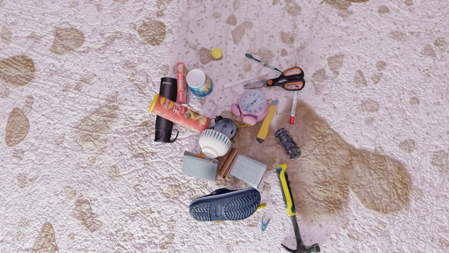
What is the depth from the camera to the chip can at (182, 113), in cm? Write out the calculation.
Opposite edges: (151, 102), (207, 126)
True size parallel to the image plane ≈ 22.2 cm
Size in pixels = sqrt((207 - 151)^2 + (126 - 102)^2) = 61 px
Focal length ≈ 320 px
Depth = focal length * true size / size in pixels = 320 * 22.2 / 61 = 116.5 cm
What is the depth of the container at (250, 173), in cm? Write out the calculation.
Opposite edges: (233, 163), (262, 177)
True size parallel to the image plane ≈ 11.4 cm
Size in pixels = sqrt((262 - 233)^2 + (177 - 163)^2) = 32 px
Depth = focal length * true size / size in pixels = 320 * 11.4 / 32 = 114.0 cm
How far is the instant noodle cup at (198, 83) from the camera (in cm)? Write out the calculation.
Opposite edges: (199, 69), (199, 98)
True size parallel to the image plane ≈ 10.7 cm
Size in pixels = 98 - 69 = 29 px
Depth = focal length * true size / size in pixels = 320 * 10.7 / 29 = 118.1 cm
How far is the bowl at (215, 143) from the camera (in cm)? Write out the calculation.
Opposite edges: (198, 143), (231, 143)
True size parallel to the image plane ≈ 11.6 cm
Size in pixels = 231 - 198 = 33 px
Depth = focal length * true size / size in pixels = 320 * 11.6 / 33 = 112.5 cm
